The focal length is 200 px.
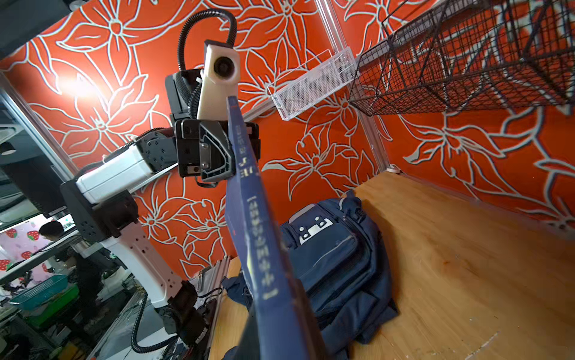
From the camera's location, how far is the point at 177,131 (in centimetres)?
23.5

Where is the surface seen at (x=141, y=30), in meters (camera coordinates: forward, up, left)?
(0.645, 0.429, 0.445)

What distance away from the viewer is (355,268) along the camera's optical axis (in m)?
0.401

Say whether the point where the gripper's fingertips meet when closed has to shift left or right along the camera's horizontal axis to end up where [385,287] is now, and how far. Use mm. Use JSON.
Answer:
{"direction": "right", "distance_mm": 196}

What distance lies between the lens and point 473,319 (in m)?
0.300

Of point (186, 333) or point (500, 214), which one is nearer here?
point (500, 214)

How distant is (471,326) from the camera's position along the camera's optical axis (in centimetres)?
29.5

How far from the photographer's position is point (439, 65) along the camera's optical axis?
0.408m

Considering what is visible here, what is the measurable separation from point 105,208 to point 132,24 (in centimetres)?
57.3

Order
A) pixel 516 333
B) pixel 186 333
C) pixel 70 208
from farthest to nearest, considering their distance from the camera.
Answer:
pixel 186 333, pixel 70 208, pixel 516 333

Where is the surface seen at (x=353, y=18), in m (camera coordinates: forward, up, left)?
(0.600, 0.432, -0.218)

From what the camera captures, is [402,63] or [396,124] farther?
[396,124]

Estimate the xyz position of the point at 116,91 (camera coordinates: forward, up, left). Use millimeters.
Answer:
(674, 258, 552)

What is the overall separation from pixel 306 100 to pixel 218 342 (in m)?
0.663

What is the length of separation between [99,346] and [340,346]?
0.946m

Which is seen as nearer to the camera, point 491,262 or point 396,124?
point 491,262

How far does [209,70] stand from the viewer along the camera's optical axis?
0.212 meters

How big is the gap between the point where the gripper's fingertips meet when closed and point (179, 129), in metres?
0.208

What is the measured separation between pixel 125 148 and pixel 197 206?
49.5cm

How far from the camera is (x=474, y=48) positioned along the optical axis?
0.347m

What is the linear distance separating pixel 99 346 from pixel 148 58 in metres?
0.988

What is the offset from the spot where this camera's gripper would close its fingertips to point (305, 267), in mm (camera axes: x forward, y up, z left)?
(374, -155, -59)

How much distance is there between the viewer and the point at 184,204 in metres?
0.798

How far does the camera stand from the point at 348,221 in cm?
55.6

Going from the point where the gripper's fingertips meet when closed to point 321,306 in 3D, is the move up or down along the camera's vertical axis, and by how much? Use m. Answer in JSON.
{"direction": "down", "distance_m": 0.180}

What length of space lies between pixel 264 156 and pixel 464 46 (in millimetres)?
604

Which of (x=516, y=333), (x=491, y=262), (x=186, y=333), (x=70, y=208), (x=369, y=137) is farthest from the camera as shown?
(x=369, y=137)
